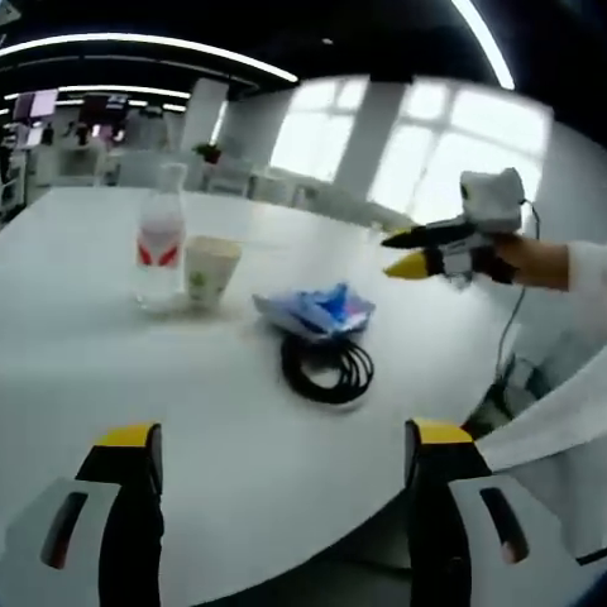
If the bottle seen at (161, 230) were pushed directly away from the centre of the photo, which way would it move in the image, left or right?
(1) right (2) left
2
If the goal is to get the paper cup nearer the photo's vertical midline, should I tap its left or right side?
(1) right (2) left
2
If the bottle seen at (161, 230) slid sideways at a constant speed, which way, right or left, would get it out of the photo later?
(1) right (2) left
1
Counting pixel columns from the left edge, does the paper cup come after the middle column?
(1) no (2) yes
1
